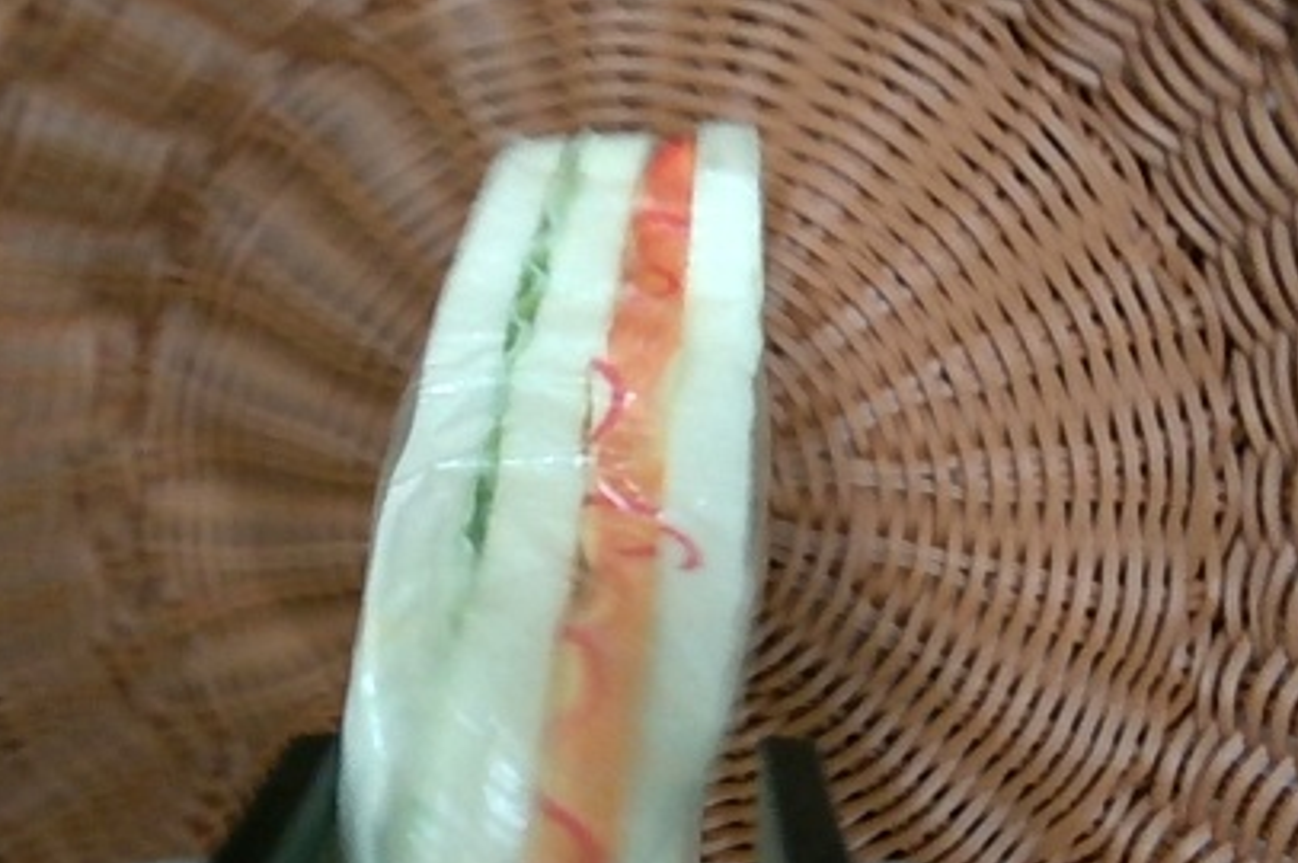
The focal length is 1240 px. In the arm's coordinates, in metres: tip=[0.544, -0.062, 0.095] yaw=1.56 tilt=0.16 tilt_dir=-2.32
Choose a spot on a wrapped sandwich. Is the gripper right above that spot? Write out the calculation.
Wrapped sandwich: at (580, 538)
Going straight down, the gripper lands at: (559, 790)
Gap right in the picture ≈ 0.005 m
Gap up in the picture ≈ 0.035 m
Picture right, in the arm's axes = (cos(yaw), sin(yaw)) = (cos(1.56), sin(1.56)) = (0.011, 1.000)
Picture up, in the arm's axes = (-sin(yaw), cos(yaw)) = (-1.000, 0.011)
Move = gap right × picture right + gap up × picture up = 0.005 × (0.011, 1.000) + 0.035 × (-1.000, 0.011) = (-0.035, 0.005) m
Goal = tip + move = (0.544, -0.062) + (-0.035, 0.005) = (0.509, -0.057) m
Length of the move = √((-0.035)² + 0.005²) = 0.035 m
Lined up (within 0.02 m)? 0.035 ≥ 0.02, so no
